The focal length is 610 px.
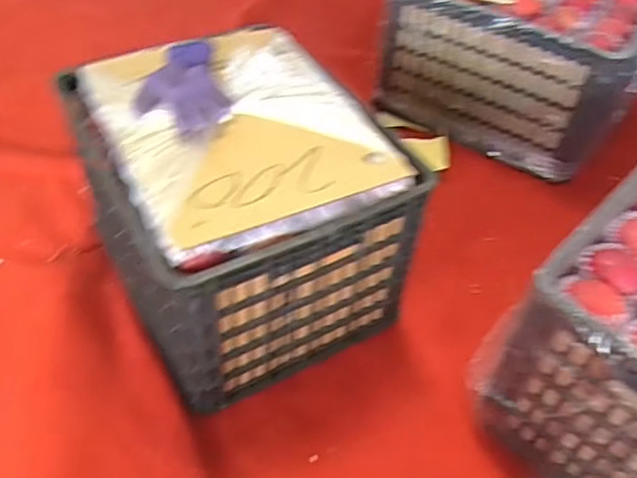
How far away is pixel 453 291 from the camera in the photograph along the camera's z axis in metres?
1.06

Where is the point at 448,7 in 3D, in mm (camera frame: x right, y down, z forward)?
(256, -457, 1209)

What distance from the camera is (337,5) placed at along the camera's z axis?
1.73 meters

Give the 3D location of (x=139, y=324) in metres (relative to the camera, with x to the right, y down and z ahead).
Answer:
(-0.284, 0.136, 0.970)

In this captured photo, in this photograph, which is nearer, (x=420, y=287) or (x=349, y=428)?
(x=349, y=428)

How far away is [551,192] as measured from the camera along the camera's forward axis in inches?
50.22

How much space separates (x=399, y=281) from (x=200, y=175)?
355mm

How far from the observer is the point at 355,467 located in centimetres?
82.4

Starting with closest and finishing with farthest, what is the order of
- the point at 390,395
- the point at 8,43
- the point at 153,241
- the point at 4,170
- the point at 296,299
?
1. the point at 153,241
2. the point at 296,299
3. the point at 390,395
4. the point at 4,170
5. the point at 8,43

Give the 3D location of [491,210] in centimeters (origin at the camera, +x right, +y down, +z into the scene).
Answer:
(35.2, -5.8, 124.5)

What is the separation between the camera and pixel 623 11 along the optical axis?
123.3 cm

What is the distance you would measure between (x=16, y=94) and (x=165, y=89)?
0.75 metres

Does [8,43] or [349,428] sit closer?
[349,428]

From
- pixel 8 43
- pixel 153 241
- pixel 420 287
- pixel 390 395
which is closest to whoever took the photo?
pixel 153 241

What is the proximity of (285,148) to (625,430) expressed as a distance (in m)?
0.53

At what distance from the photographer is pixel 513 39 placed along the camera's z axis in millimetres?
1184

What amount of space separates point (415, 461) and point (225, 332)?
0.31 metres

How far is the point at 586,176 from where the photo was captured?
128.7 cm

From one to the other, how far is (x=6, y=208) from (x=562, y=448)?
3.323 ft

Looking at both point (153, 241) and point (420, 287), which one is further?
point (420, 287)

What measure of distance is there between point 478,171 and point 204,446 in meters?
0.82

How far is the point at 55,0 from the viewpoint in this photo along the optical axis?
66.66 inches

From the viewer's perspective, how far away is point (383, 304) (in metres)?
0.95
